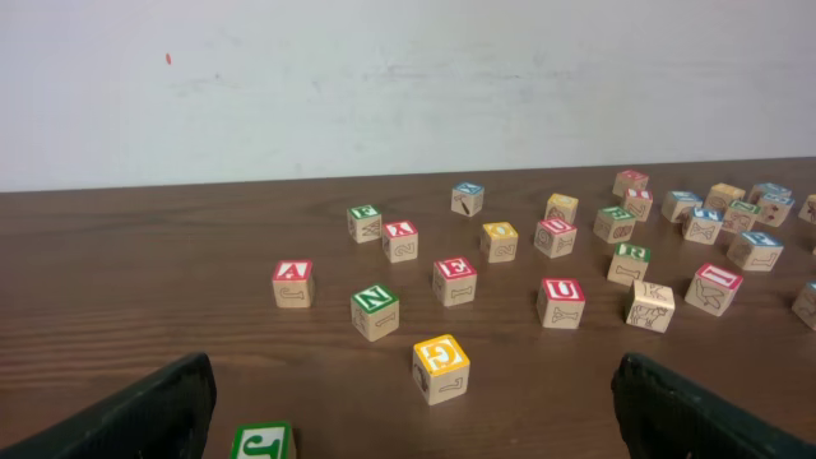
Input: After a horizontal mirror of the image, is the green-edged block at pixel (x=262, y=440) found to the right or left of the yellow-faced cube at pixel (x=440, y=369)?
Output: Right.
Input: Of two statements, 'the green-edged block at pixel (x=262, y=440) is left of the centre' and 'the green-edged block at pixel (x=262, y=440) is right of the centre', which is false, the first or the second?
Output: The second.
